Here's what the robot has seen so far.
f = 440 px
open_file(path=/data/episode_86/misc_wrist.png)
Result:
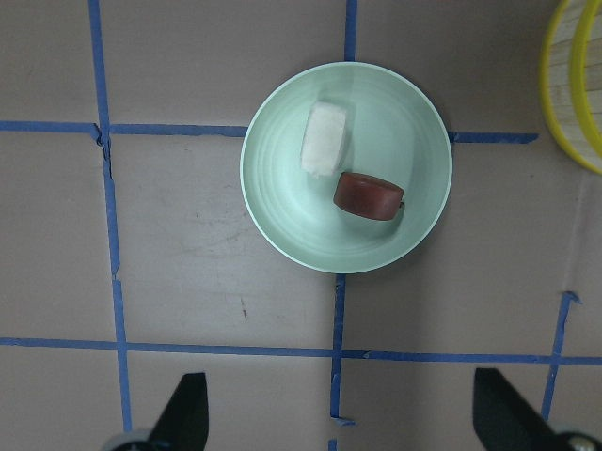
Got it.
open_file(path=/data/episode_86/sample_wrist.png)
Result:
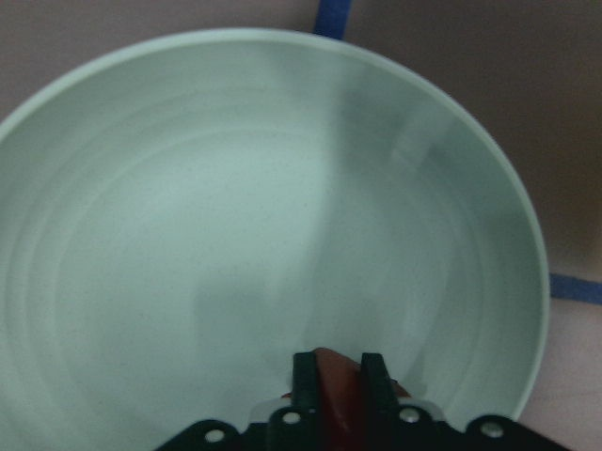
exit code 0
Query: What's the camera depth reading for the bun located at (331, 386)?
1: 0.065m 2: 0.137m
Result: 2
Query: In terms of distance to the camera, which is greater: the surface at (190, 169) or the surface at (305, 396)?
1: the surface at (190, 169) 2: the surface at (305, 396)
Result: 1
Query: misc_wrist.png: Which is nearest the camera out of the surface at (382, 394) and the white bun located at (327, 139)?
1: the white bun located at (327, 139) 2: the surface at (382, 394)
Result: 1
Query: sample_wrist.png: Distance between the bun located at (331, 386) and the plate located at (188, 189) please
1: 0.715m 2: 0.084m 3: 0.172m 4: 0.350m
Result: 2
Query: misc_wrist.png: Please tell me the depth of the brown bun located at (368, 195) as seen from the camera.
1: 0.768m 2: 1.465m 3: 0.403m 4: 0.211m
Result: 3
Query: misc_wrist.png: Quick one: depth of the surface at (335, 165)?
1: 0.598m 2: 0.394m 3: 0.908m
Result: 2
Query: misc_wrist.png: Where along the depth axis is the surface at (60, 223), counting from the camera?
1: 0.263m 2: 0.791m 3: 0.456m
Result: 3
